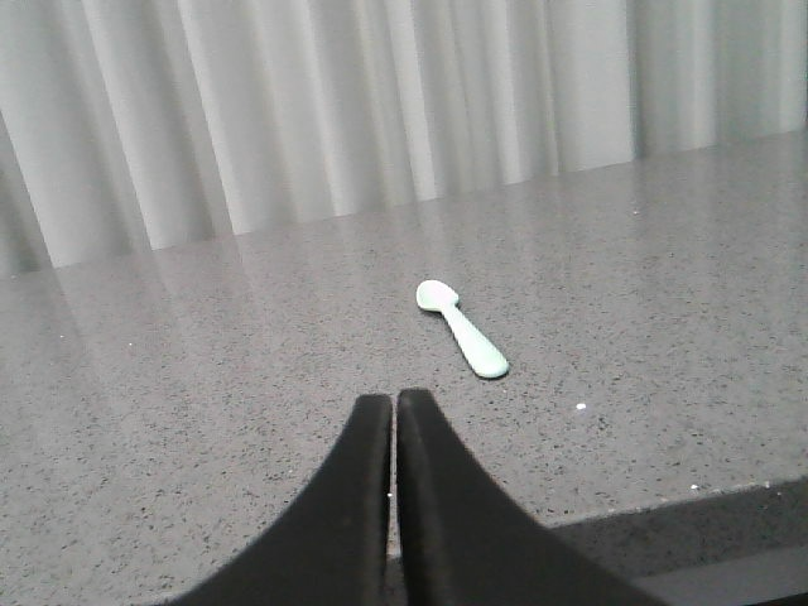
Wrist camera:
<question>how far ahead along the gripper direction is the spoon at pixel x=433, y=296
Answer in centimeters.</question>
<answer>36.9 cm</answer>
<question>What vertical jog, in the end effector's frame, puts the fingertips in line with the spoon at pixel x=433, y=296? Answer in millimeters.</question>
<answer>130 mm down</answer>
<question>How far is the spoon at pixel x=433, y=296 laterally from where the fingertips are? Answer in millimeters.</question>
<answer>43 mm to the right</answer>
